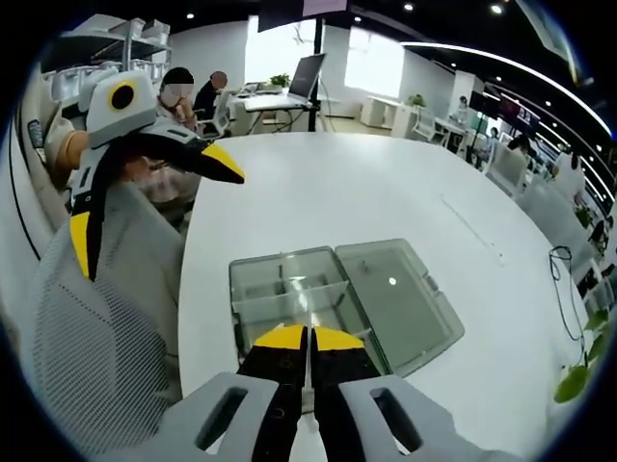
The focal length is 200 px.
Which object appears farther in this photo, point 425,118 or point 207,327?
point 425,118

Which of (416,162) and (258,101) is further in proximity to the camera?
(258,101)

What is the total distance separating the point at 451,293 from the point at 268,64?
488.5 cm

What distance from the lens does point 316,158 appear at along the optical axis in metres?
0.53

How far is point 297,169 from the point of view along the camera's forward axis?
1.538 ft

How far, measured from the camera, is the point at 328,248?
0.23 metres

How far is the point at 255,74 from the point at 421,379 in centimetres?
496.0

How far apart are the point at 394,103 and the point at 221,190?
4524mm

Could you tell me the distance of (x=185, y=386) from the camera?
0.442ft

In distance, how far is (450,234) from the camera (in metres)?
0.34

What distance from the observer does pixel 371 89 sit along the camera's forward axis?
12.527 ft

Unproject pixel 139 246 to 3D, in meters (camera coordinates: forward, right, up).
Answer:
(0.196, -0.221, -0.015)

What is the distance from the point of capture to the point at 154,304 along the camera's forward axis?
192 millimetres

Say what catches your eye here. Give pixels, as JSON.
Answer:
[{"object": "box", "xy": [288, 293]}]

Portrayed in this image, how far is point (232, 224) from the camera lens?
31.4 cm

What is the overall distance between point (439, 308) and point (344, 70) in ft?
16.89

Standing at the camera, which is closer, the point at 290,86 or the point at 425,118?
the point at 290,86

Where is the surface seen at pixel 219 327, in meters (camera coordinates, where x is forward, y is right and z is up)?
(0.192, -0.099, -0.102)
